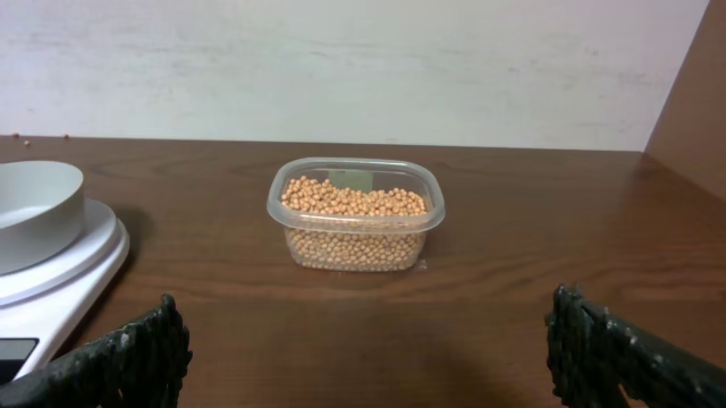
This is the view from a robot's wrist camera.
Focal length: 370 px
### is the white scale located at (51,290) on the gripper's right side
No

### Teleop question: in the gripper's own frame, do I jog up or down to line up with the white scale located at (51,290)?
Down

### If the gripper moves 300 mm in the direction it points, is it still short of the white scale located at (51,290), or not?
No

